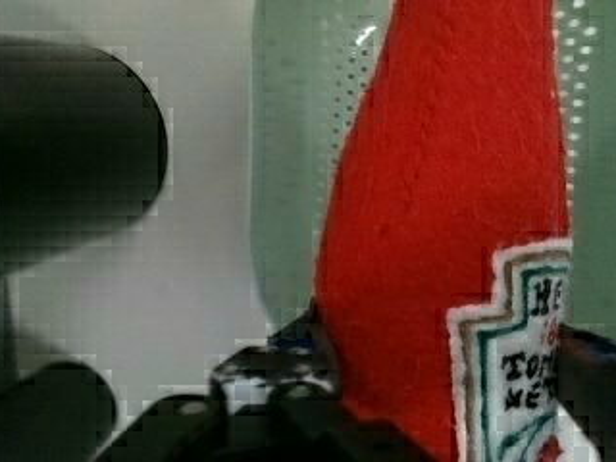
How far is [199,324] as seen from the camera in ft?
0.993

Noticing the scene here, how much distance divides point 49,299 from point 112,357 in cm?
4.3

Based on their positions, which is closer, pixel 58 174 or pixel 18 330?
pixel 58 174

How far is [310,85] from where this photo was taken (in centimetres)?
28.1

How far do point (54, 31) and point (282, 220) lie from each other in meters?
0.150

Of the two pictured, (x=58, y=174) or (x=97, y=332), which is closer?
(x=58, y=174)

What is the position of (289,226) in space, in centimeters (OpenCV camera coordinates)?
(-0.9, -0.2, 29.3)

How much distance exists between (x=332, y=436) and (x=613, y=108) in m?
0.235

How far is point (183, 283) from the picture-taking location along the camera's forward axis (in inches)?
11.95

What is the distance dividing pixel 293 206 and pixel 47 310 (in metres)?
0.134

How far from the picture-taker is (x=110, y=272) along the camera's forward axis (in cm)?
30.2

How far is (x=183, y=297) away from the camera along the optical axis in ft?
0.995

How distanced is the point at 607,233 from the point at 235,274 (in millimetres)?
178

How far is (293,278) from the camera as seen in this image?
0.296 meters

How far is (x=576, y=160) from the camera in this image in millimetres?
267

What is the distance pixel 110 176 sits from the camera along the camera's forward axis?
0.251 meters

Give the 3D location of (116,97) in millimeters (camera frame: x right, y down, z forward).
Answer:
(-83, -58, 259)

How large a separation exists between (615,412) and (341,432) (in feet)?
0.228

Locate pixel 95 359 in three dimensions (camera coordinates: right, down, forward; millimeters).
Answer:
(-108, 65, 303)

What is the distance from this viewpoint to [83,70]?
247 millimetres
